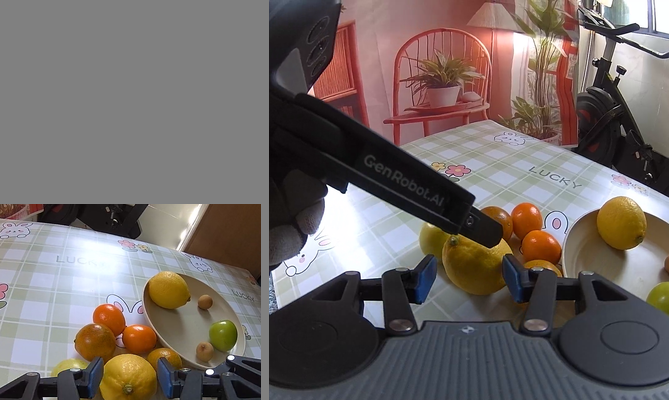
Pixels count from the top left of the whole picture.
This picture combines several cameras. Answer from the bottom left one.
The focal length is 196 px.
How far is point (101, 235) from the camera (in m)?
0.412
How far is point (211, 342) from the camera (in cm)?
27.8
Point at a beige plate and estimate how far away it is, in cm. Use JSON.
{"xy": [188, 326], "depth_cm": 29.8}
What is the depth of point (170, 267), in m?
0.409
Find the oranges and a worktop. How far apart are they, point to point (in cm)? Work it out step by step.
Oranges: at (140, 338), depth: about 22.2 cm
Worktop: at (28, 295), depth: about 24.2 cm
Difference across the image: about 16.0 cm
Depth difference = 24.2 - 22.2 = 2.0 cm
Straight-line distance = sqrt(difference across the image^2 + depth difference^2) = sqrt(16.0^2 + 2.0^2) = 16.1 cm
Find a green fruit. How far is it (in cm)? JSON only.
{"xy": [223, 331], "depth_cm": 26.3}
